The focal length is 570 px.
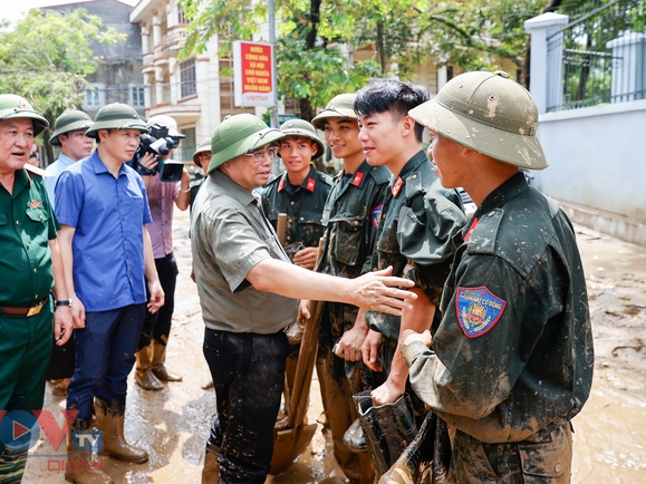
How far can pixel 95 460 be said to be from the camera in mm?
3463

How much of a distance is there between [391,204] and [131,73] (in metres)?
36.3

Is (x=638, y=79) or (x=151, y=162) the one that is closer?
(x=151, y=162)

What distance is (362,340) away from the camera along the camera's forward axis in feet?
9.09

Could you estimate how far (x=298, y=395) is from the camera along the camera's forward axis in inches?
128

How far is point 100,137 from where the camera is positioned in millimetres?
3538

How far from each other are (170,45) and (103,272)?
92.7 feet

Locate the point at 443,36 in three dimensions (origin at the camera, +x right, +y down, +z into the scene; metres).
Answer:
(3.43, -5.86, 16.29)

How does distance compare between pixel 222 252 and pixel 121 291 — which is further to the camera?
pixel 121 291

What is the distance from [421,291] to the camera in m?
2.25

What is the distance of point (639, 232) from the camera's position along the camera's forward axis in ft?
26.3

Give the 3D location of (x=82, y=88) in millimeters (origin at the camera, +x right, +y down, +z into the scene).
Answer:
(-11065, -7043, 25865)

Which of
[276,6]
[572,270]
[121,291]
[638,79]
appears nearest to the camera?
[572,270]

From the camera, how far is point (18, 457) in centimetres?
293

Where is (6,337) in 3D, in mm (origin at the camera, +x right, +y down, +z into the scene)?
(-1548, 466, 2743)

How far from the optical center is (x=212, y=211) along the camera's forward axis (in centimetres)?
253

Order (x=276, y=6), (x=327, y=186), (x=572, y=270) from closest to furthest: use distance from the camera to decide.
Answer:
(x=572, y=270), (x=327, y=186), (x=276, y=6)

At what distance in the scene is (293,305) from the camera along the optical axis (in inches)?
111

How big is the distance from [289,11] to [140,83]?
27.4 m

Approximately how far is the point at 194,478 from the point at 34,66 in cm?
2356

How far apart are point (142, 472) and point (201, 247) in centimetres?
171

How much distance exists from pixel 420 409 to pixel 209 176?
1487 mm

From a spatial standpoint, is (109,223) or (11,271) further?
(109,223)
